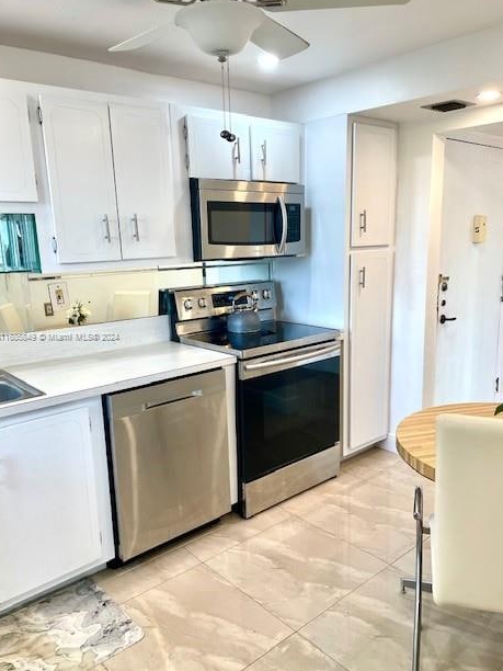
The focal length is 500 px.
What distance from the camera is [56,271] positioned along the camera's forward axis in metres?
2.27

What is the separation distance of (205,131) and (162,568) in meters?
2.16

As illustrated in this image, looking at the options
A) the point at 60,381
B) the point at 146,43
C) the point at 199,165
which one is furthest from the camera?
the point at 199,165

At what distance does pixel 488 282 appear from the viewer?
143 inches

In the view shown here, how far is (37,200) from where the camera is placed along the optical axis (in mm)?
2170

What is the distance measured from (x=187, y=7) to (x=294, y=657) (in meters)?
2.16

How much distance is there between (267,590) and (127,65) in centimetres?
262

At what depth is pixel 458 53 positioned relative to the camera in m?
2.34

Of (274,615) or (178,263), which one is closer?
(274,615)

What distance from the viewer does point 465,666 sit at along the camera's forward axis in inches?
68.5

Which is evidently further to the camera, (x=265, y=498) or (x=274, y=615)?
(x=265, y=498)

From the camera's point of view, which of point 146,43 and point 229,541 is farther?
point 229,541

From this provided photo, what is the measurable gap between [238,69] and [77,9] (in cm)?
99

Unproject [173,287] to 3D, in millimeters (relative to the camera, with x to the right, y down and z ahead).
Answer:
(-453, -277, 2942)

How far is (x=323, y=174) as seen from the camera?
302 centimetres

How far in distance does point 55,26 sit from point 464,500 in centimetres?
236

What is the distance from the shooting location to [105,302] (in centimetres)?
273

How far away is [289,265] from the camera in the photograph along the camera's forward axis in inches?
131

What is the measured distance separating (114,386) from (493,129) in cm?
269

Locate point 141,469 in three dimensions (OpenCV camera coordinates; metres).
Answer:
(-0.49, 0.60, 2.25)

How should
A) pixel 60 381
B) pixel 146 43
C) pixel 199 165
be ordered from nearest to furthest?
pixel 146 43, pixel 60 381, pixel 199 165

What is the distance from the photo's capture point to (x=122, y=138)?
2.37 metres

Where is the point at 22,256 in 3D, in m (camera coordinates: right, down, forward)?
(-1.04, -0.36, 2.30)
